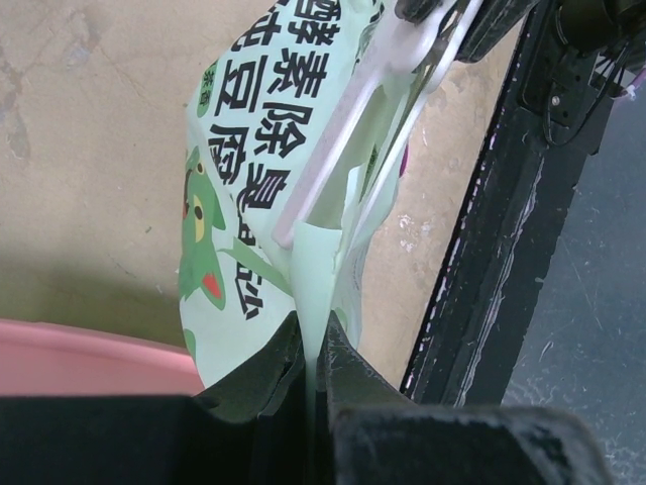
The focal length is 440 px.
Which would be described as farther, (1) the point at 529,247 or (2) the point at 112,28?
(1) the point at 529,247

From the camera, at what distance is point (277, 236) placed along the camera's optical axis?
0.151m

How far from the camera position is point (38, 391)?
0.241 m

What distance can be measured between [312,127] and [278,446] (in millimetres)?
130

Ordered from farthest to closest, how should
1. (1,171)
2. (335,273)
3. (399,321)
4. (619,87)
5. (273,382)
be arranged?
(619,87)
(399,321)
(1,171)
(335,273)
(273,382)

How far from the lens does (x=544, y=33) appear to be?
426mm

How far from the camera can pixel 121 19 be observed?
13.49 inches

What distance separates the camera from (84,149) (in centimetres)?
34.2

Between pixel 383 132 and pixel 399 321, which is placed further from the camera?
pixel 399 321

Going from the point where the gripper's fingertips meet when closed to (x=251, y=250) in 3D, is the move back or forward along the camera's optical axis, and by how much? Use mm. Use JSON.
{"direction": "forward", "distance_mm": 25}

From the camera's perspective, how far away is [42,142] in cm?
33.5

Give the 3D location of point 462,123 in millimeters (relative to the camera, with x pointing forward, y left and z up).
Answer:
(421, -137, 116)

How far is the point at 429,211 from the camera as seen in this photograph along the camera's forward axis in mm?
418

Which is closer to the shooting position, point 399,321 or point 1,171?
point 1,171

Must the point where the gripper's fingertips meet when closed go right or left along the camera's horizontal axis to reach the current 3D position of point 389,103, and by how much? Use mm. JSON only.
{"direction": "right", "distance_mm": 20}

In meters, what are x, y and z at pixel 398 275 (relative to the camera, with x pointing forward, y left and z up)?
(0.414, -0.073, -0.031)

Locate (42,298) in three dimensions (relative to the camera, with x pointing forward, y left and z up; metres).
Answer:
(0.342, 0.217, -0.044)

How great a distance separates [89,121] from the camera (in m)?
0.342

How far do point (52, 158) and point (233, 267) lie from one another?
0.781 ft

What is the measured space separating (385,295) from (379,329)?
0.109 feet

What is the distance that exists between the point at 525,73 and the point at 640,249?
24.1 centimetres

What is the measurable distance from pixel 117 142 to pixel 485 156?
33.4 cm

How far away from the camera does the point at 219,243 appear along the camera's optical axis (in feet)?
0.650

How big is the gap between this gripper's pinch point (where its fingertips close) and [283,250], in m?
0.026

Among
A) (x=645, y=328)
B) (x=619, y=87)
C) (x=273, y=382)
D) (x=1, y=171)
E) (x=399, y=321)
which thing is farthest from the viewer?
(x=645, y=328)

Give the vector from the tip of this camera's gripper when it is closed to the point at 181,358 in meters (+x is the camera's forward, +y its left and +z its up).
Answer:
(0.136, 0.090, -0.049)

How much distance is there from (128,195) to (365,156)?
287mm
